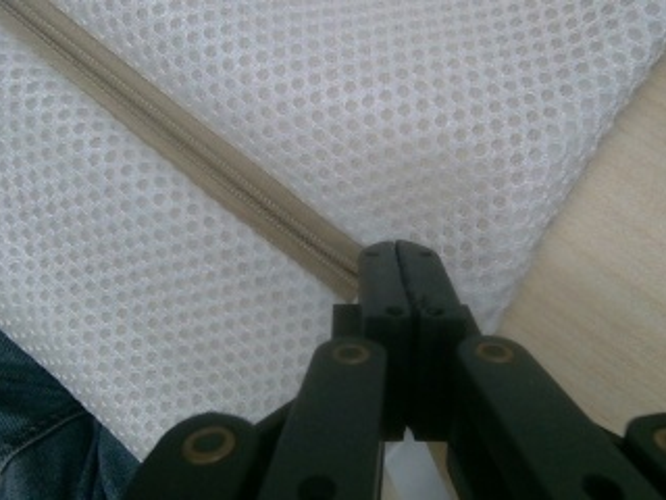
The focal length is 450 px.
Question: Report the depth value at the spot at (90,30). Measure in millimeters. Just the number.
Answer: 120

Question: What distance is there between the spot at (90,30) and the spot at (105,123), in millimeters? Just the number.
Answer: 29

Question: What depth would a depth sensor at the camera report for the spot at (19,230), in millimeters? Just the number.
Answer: 118

Question: Judge whether the spot at (107,57) lies more than 76 millimeters away from the camera. Reply YES or NO.
Answer: YES

Question: What is the distance between the camera and the spot at (105,123), in millimeters? Just the number.
Answer: 112

Question: What is the depth value of the spot at (660,151), in millimeters? Just the number.
Answer: 100

Question: What is the distance between the camera and the spot at (182,21), in millimeters? Just the number.
Answer: 113

